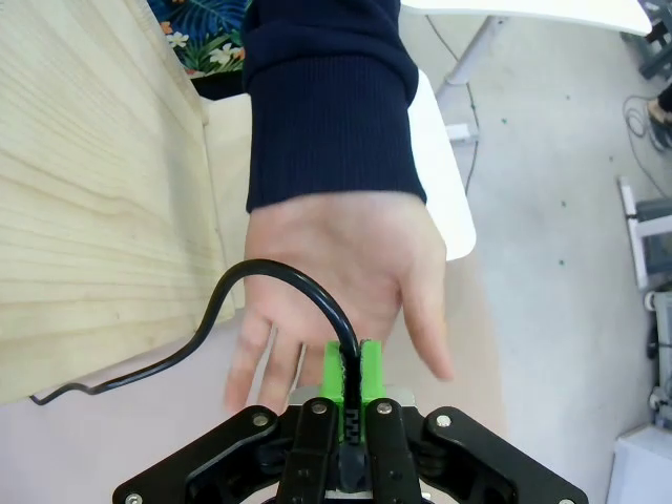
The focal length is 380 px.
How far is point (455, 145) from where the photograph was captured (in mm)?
1360

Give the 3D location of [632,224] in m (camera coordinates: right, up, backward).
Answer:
(1.348, 0.165, -1.360)

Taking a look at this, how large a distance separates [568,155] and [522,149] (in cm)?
25.0

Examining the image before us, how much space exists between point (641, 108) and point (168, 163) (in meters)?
2.298

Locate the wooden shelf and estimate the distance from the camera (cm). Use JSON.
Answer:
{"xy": [84, 211], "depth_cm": 10.8}

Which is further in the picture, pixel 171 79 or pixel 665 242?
pixel 665 242

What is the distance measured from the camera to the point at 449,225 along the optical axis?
1.111 feet

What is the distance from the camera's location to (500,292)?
52.11 inches

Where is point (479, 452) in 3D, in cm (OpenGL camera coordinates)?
(3.6, -4.8, -8.3)

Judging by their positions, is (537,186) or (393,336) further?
(537,186)

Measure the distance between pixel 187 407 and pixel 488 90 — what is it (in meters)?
1.562

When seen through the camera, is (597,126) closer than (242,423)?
No

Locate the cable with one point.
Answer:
(278,269)

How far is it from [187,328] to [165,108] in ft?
0.449

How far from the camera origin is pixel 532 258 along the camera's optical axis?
1343mm

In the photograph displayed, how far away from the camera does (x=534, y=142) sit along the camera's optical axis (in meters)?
1.389

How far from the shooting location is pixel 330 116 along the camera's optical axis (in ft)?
0.591

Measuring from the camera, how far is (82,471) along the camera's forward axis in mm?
345

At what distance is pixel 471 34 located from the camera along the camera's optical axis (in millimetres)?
1415
